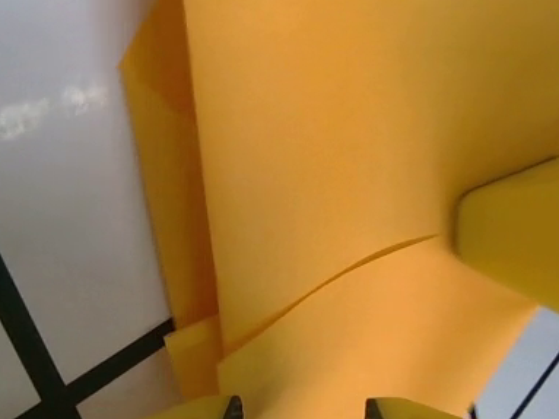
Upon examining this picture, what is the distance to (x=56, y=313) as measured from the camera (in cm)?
8.9

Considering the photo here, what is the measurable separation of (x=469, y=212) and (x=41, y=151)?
83 millimetres

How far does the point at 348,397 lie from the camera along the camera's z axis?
0.382 ft

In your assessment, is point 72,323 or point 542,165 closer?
point 72,323

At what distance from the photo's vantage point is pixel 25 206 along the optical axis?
85 mm

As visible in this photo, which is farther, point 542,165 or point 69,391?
point 542,165

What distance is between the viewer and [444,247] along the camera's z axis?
0.126 m

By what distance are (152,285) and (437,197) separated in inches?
2.42

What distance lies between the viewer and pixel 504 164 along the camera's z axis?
0.125 metres

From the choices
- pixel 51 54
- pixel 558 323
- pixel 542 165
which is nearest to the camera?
pixel 51 54

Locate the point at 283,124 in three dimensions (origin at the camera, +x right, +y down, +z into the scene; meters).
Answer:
(0.001, -0.015, 0.103)

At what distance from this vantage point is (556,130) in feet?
0.411

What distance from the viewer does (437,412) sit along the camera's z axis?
81 millimetres

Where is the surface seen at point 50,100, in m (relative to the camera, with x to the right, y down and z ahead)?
(-0.034, -0.016, 0.086)

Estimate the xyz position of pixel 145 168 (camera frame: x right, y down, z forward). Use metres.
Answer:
(-0.022, -0.007, 0.097)

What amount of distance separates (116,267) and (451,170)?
0.071 meters

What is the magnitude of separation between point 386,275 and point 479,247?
0.020 meters

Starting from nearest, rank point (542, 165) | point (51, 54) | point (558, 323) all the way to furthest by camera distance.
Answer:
point (51, 54)
point (542, 165)
point (558, 323)

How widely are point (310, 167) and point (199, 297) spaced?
31 mm

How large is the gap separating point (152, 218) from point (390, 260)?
0.165 feet

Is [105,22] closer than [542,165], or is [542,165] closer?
[105,22]

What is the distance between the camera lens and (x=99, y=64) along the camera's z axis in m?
0.091

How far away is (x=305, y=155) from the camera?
0.350 feet
